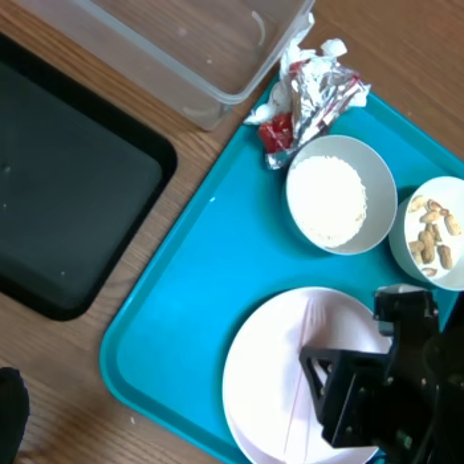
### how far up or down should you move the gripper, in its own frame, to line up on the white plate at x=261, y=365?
Down 22.2 centimeters

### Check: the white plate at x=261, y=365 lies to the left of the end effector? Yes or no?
No

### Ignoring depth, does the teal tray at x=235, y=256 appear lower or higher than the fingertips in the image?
Higher

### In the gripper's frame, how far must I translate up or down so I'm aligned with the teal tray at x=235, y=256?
Down 13.4 centimeters

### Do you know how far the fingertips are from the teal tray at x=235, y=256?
34.0 centimeters

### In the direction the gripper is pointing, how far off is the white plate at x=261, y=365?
25.2 centimeters

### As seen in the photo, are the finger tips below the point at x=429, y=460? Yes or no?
No

